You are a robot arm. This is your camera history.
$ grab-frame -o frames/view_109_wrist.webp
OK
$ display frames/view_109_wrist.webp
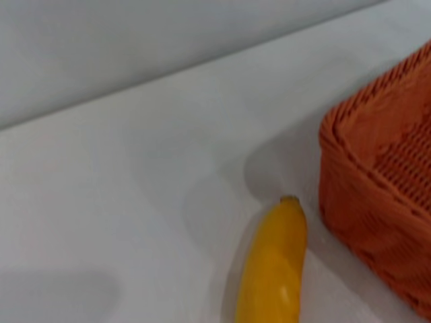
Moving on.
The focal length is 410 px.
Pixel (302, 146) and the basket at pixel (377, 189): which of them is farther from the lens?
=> Pixel (302, 146).
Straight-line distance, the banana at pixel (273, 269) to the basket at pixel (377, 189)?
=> 3.1 in.
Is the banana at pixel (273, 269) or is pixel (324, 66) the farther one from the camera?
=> Pixel (324, 66).
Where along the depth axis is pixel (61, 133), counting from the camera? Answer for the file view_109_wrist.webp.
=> 13.0 in.
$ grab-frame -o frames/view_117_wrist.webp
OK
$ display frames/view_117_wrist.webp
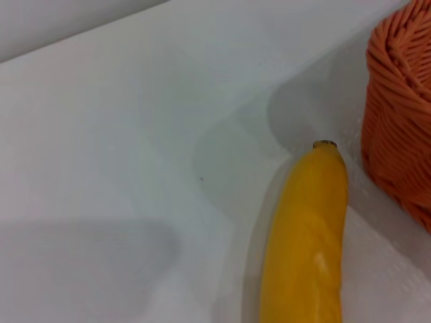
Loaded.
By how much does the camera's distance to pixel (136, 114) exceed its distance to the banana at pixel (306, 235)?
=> 2.6 in.
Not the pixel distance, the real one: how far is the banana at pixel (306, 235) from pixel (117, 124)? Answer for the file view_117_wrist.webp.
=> 5.4 in.
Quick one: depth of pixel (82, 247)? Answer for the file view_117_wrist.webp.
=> 8.9 in.
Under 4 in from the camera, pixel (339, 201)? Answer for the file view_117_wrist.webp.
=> No.
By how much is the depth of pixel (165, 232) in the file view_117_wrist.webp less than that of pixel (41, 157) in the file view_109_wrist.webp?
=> 3.1 in.
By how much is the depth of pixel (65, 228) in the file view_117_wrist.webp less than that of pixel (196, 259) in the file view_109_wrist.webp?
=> 2.5 in.
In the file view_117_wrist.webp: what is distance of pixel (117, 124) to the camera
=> 10.4 in.
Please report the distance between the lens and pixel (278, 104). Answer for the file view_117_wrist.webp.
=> 11.5 in.
